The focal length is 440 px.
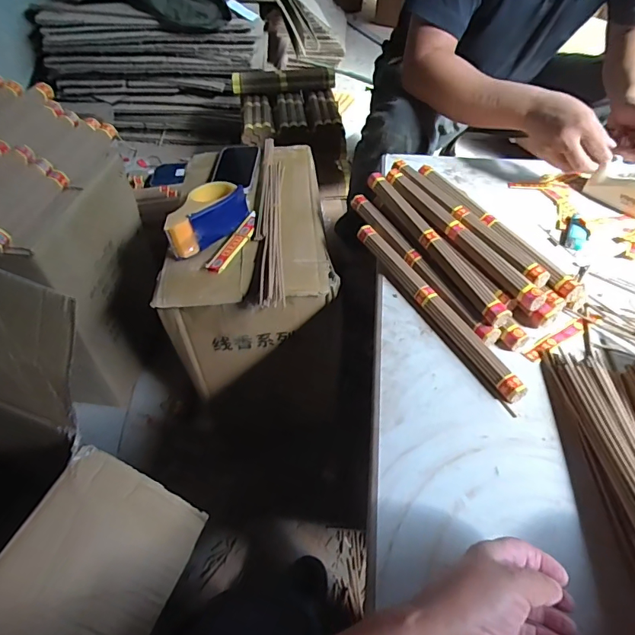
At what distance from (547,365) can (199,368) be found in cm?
53.0

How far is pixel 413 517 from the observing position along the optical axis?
40.6 cm

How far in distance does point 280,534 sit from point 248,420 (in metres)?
0.219

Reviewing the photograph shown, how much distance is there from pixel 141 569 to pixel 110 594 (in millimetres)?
32

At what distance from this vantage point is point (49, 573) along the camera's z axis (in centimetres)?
40.5

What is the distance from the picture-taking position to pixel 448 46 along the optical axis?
2.553ft

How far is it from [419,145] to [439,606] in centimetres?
79.6

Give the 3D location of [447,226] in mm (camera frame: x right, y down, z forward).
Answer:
(181, -127, 615)

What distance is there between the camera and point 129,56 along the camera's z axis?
1476 mm

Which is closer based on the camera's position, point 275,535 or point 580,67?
point 275,535

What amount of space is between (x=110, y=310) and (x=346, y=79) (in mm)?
1717

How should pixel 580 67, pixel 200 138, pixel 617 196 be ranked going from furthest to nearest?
pixel 200 138 > pixel 580 67 > pixel 617 196

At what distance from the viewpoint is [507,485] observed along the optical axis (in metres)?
0.422

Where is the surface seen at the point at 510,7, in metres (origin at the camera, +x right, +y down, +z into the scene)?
(0.359, -0.575, 0.819)

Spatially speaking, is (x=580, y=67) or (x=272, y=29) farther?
(x=272, y=29)

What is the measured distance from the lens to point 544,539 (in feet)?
1.276

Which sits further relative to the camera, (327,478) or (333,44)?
(333,44)

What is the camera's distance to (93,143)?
2.652 feet

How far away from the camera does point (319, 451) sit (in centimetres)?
89.7

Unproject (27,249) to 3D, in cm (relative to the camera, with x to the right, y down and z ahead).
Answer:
(-42.6, -10.0, 64.6)

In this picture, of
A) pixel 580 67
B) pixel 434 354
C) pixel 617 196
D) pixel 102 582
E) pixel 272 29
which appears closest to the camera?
pixel 102 582

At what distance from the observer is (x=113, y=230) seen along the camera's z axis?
864 millimetres

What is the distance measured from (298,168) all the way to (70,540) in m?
0.681
